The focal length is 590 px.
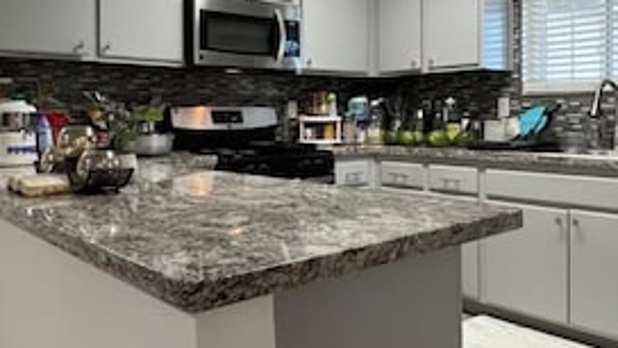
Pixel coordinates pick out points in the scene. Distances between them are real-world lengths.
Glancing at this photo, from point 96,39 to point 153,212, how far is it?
6.28 ft

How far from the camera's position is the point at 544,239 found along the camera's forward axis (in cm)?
278

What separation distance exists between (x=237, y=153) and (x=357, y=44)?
124 centimetres

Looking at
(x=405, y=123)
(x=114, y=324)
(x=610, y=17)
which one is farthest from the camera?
(x=405, y=123)

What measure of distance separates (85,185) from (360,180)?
2222 mm

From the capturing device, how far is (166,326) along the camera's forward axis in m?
0.82

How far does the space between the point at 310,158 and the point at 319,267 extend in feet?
8.11

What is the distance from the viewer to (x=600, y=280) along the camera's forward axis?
8.50 feet

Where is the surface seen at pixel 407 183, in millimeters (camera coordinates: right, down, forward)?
(570, 40, 3387)

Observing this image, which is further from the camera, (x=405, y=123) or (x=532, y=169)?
(x=405, y=123)

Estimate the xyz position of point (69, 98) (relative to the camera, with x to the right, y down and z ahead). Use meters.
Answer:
(-1.25, -0.41, 3.12)

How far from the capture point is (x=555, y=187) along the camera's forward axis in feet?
8.88

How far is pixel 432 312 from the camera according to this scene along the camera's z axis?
1.18 metres

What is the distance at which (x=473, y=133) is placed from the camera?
3647mm

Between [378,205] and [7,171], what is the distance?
5.11 feet

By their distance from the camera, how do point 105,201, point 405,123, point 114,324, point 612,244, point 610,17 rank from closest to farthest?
point 114,324, point 105,201, point 612,244, point 610,17, point 405,123

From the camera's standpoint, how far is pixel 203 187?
161cm

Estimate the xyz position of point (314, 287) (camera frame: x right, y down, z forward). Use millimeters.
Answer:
(10, 181, 980)

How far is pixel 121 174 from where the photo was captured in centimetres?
151

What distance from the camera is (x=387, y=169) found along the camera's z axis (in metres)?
3.49

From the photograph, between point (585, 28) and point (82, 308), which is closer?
point (82, 308)

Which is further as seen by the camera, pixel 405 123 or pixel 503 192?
pixel 405 123

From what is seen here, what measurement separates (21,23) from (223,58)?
0.99 m
